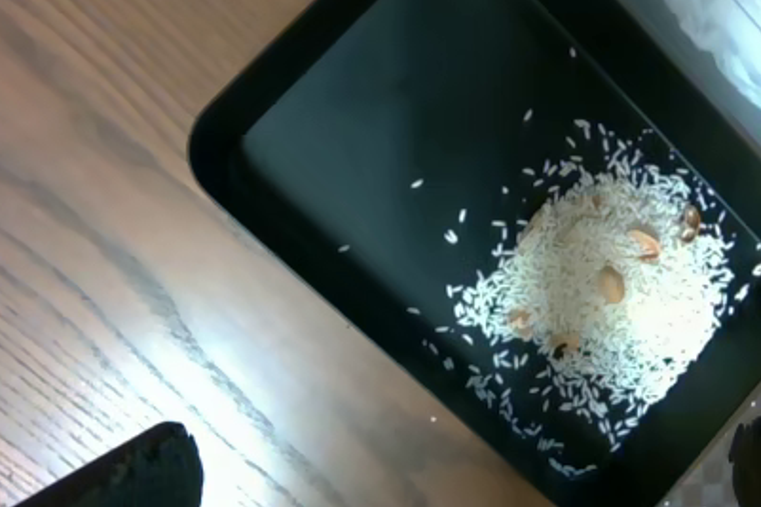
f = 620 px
1. The gripper tips — how far from the rice at (651, 308)?
a) 0.254 meters
b) 0.458 meters
a
